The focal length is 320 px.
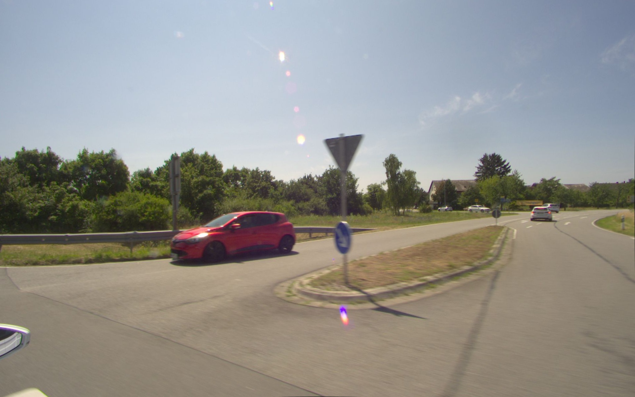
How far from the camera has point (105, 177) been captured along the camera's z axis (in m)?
37.1

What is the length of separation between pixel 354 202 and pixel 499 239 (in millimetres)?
42963

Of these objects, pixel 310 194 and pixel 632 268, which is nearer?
pixel 632 268

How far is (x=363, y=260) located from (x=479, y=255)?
3.71 meters

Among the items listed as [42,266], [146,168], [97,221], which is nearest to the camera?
[42,266]

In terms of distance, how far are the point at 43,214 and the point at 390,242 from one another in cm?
3091

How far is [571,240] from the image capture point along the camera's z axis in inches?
615

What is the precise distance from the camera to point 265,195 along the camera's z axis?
56806 mm

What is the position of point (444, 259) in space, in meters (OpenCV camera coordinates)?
(3.49, 1.45, 8.94)

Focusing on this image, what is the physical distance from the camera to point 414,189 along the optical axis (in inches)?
2134

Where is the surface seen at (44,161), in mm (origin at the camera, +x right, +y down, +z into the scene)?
(-28171, -4262, 33430)

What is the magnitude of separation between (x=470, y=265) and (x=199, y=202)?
35441 mm

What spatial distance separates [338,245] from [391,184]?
49.8m

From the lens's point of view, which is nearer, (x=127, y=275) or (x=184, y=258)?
(x=127, y=275)

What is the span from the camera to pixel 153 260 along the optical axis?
398 inches

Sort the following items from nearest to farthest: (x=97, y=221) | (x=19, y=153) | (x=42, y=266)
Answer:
(x=42, y=266), (x=97, y=221), (x=19, y=153)

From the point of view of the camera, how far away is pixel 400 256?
9.36 metres

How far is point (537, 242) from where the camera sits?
14.8 m

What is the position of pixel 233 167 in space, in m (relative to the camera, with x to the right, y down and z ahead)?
(-17.32, -7.41, 67.12)

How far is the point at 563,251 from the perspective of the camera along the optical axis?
11.7 m

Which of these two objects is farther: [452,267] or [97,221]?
[97,221]

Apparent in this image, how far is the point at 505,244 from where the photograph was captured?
1342 centimetres

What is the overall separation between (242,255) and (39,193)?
28.7m
